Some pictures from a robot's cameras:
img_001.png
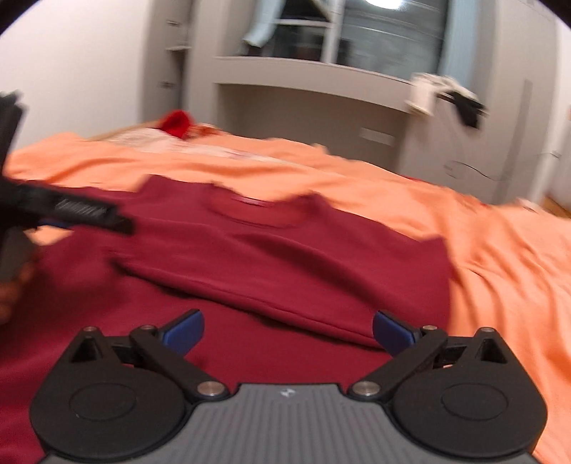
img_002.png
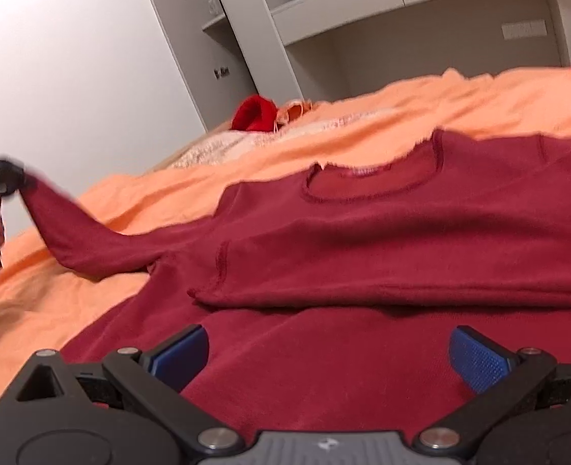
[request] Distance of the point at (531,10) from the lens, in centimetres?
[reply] 139.7 centimetres.
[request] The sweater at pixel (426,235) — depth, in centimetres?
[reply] 23.2 centimetres.
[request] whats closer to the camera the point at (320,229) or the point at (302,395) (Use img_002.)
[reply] The point at (302,395).
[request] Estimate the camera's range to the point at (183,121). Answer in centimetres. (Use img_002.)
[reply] 201.5 centimetres.
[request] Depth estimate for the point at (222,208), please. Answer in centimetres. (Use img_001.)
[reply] 34.6 centimetres.
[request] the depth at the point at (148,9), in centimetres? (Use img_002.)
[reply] 176.1 centimetres.
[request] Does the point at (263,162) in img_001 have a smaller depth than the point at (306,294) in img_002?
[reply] No.
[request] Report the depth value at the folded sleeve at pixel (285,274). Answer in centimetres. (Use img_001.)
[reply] 23.6 centimetres.
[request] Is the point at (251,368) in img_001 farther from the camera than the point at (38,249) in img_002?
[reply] No.
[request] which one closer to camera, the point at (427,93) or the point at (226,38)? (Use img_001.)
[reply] The point at (427,93).
